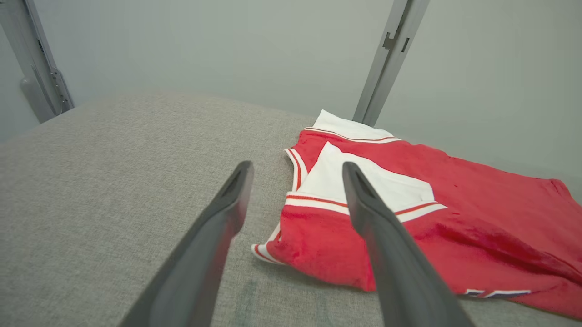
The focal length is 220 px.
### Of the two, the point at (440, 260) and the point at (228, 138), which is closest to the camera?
point at (440, 260)

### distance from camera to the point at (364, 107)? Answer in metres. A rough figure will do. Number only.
0.68

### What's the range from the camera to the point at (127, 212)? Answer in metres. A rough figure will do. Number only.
0.18

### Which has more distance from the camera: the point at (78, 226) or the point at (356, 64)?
point at (356, 64)

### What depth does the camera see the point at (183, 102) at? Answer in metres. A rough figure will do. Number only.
0.36

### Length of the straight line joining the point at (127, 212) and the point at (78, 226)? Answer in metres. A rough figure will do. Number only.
0.03

